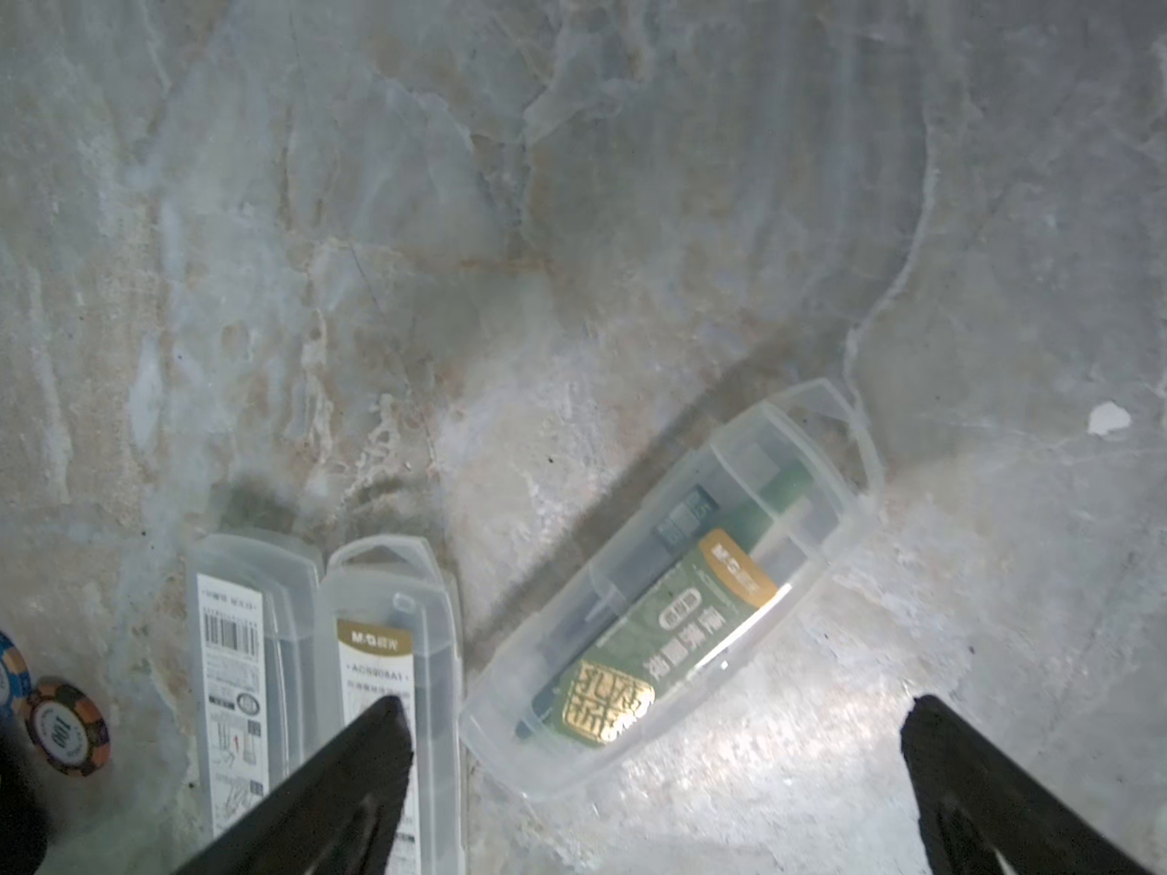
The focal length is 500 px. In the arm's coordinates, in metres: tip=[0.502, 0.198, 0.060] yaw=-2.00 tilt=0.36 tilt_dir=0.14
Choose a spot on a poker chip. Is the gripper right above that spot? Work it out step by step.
Poker chip: pixel (63, 719)
Going straight down, the gripper lands at: (677, 622)
Error right in the image ≈ -0.255 m
Error up in the image ≈ -0.075 m
Image right, in the arm's axes = (cos(yaw), sin(yaw)) = (cos(-2.00), sin(-2.00)) = (-0.416, -0.909)
Image up, in the arm's axes = (-sin(yaw), cos(yaw)) = (0.909, -0.416)
Move = error right × image right + error up × image up = -0.255 × (-0.416, -0.909) + (-0.075) × (0.909, -0.416) = (0.038, 0.263) m
Target = tip + move = (0.502, 0.198) + (0.038, 0.263) = (0.540, 0.461) m
Length of the move = √(0.038² + 0.263²) = 0.266 m
Lined up (within 0.02 m)? 0.266 ≥ 0.02, so no
